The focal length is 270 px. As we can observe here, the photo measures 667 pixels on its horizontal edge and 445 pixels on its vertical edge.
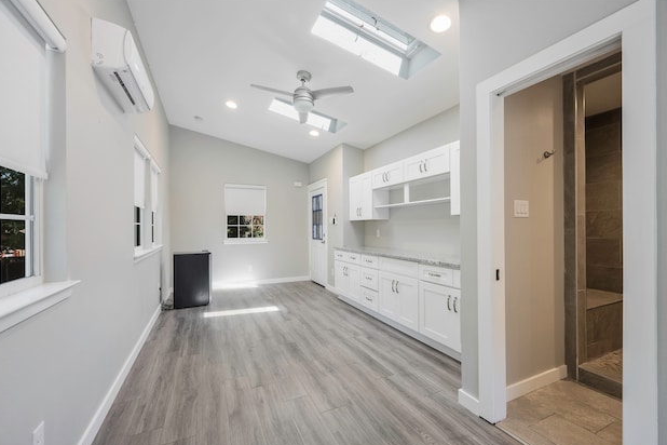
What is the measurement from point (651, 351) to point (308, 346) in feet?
8.13

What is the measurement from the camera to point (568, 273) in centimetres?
225

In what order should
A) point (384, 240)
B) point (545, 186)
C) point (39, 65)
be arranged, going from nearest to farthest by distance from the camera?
point (39, 65) → point (545, 186) → point (384, 240)

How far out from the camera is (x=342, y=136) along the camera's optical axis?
4703mm

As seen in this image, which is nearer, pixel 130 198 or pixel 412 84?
pixel 130 198

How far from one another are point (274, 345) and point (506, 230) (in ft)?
7.99

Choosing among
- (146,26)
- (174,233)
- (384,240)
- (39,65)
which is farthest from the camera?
(174,233)

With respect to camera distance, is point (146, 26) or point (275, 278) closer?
point (146, 26)

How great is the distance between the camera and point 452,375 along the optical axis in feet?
7.57

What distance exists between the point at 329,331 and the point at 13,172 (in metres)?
2.95

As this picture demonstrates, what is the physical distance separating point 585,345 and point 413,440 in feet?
5.77

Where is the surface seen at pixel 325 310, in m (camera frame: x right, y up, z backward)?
(-0.13, -1.32, -4.12)

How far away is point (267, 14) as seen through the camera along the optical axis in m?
2.42

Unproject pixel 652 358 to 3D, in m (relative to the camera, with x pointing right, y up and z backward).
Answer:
(1.26, -0.54, -1.10)

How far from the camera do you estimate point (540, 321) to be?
84.4 inches

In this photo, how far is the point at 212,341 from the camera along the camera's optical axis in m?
3.00

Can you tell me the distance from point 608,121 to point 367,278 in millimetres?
3311

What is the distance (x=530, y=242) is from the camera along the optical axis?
210 centimetres

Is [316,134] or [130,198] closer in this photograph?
[130,198]

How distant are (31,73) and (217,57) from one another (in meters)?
2.22

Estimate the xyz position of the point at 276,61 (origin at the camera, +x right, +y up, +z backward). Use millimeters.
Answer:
(-623, 1758, -3003)

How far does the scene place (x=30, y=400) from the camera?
109 centimetres

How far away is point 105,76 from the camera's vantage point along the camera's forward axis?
180cm
